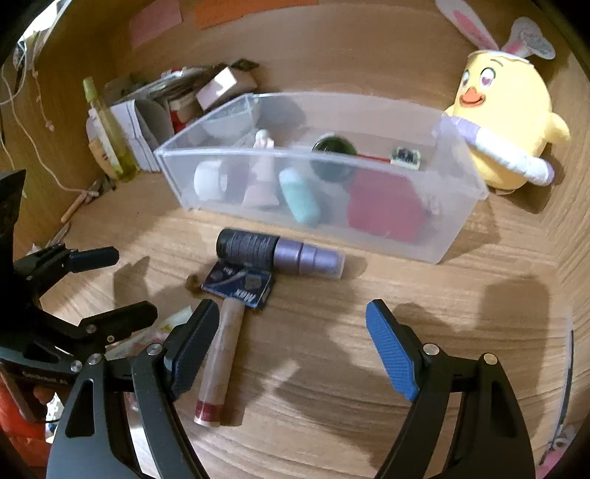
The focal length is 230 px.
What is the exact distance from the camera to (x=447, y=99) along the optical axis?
0.741 ft

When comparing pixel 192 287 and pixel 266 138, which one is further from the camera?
pixel 266 138

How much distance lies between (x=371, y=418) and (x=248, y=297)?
10.9cm

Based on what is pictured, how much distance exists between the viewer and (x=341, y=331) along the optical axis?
0.130 m

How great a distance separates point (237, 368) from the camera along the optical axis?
0.123m

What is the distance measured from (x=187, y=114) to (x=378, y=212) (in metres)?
0.323

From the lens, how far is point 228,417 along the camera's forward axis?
0.333 ft

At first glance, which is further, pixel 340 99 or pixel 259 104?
pixel 259 104

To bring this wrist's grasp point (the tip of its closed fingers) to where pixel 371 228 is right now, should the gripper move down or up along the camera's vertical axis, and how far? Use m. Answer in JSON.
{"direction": "up", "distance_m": 0.048}

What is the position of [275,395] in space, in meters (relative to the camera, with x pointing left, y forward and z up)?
(0.009, 0.110, -0.086)

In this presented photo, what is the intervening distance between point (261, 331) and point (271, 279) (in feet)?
0.120

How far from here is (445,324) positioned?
0.118 metres

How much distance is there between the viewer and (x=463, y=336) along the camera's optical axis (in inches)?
4.32

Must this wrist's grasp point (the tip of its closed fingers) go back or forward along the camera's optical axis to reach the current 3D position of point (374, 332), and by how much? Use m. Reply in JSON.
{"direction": "back", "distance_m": 0.029}

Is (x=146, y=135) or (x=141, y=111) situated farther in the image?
(x=146, y=135)

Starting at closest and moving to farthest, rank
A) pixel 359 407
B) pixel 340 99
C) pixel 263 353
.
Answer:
pixel 359 407
pixel 263 353
pixel 340 99

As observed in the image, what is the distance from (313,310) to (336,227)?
0.206ft

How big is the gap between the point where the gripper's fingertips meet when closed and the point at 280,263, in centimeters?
3.3

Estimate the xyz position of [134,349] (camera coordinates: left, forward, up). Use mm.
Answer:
(113, 123, -75)

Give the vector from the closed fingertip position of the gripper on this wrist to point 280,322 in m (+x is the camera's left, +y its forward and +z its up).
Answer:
(0.007, 0.011, -0.013)

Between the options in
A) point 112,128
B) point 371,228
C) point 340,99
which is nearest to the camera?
point 371,228

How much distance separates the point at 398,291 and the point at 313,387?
3.30 inches

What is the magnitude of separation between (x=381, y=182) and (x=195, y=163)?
5.55 inches

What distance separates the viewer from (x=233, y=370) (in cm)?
12.2

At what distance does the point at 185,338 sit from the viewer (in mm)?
74

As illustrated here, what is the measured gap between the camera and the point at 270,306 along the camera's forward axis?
0.485ft

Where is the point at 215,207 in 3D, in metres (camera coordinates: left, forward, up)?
(0.073, 0.212, 0.037)
